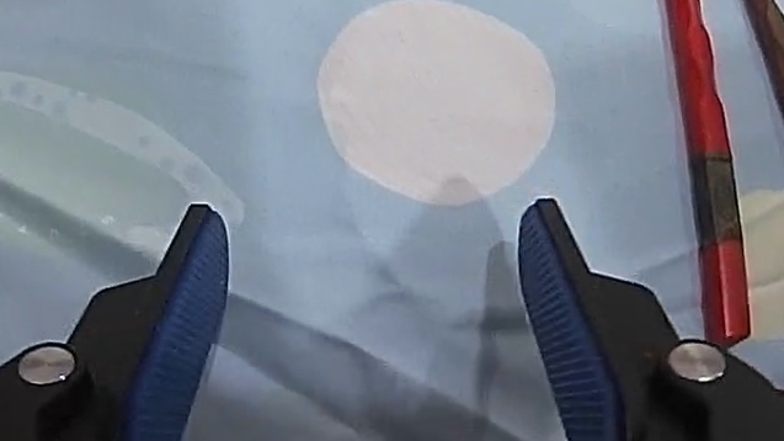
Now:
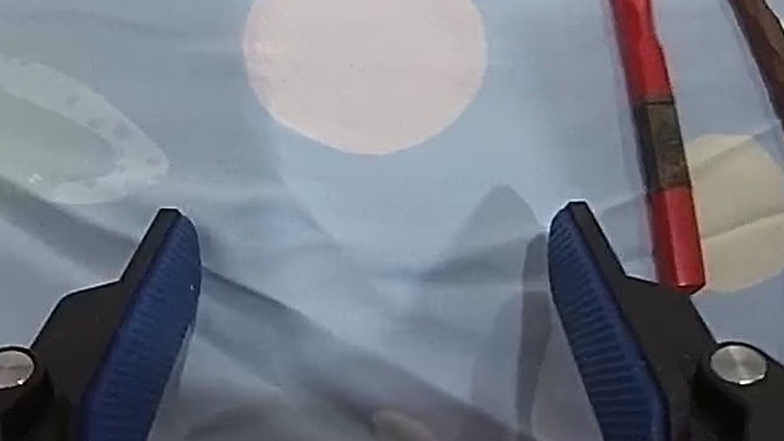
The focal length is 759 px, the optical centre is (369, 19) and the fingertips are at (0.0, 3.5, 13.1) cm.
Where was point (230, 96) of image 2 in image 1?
[306, 143]
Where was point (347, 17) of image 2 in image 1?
[421, 66]
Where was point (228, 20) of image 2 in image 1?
[301, 65]
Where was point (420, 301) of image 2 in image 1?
[488, 349]
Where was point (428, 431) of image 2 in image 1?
out of view
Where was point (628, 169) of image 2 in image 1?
[685, 223]
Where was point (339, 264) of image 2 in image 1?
[412, 313]
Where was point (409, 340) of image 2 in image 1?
[477, 387]
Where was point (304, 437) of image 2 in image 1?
out of view
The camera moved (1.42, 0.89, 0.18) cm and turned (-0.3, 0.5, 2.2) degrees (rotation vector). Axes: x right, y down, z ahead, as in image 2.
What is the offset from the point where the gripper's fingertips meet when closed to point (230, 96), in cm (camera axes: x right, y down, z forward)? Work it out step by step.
In image 1: (306, 143)
Lens distortion: small
Corrected for the turn = (306, 143) rotated by (0.3, -0.5, -2.2) degrees = (304, 141)
Shift in x = 304 - 230 = 74 px
Pixels from centre = 304 - 369 = -65 px
Depth = (focal length * move right - pixels from centre * move ahead) / shift = (759 * 1.42 - (-65) * 0.18) / 74 = (1077.78 - (-11.7)) / 74 = 1089.48 / 74 = 14.7 cm
Right of the camera = (x - centre x) * depth / focal length = (230 - 369) * 14.7 / 759 = -2.7 cm
Down from the camera = (y - centre y) * depth / focal length = (96 - 19) * 14.7 / 759 = 1.5 cm
From the fingertips = (right, down, depth) - fingertips = (-2.7, 1.5, 14.7) - (0.0, 3.5, 13.1) = (-2.7, -2.0, 1.6) cm
Between the fingers? no
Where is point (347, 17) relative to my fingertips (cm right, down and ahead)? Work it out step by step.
In image 1: (421, 66)
Lens distortion: small
Corrected for the turn = (421, 66) rotated by (0.3, -0.5, -2.2) degrees = (416, 60)
Shift in x = 416 - 347 = 69 px
Pixels from centre = 416 - 369 = 47 px
Depth = (focal length * move right - pixels from centre * move ahead) / shift = (759 * 1.42 - 47 * 0.18) / 69 = (1077.78 - 8.46) / 69 = 1069.32 / 69 = 15.5 cm
Right of the camera = (x - centre x) * depth / focal length = (347 - 369) * 15.5 / 759 = -0.4 cm
Down from the camera = (y - centre y) * depth / focal length = (17 - 19) * 15.5 / 759 = 0.0 cm
From the fingertips = (right, down, depth) - fingertips = (-0.4, 0.0, 15.5) - (0.0, 3.5, 13.1) = (-0.4, -3.5, 2.4) cm
Between the fingers? no
